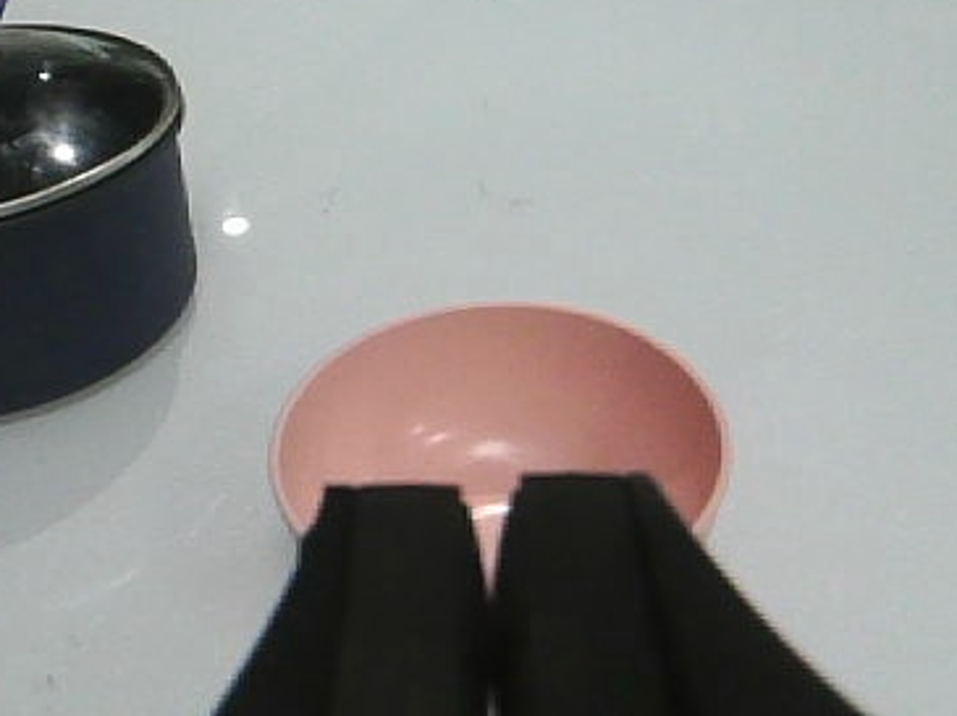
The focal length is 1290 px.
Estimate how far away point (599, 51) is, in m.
0.758
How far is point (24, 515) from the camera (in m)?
0.441
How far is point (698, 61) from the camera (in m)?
0.742
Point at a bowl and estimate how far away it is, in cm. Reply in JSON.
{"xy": [470, 399], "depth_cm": 44.0}
